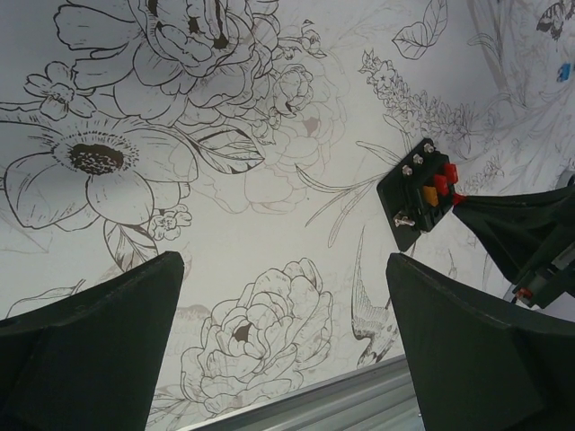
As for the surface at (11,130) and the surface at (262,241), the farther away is the surface at (262,241).
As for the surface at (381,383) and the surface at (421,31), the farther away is the surface at (381,383).
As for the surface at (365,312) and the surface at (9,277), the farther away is the surface at (365,312).
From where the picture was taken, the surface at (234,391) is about 27 cm away.
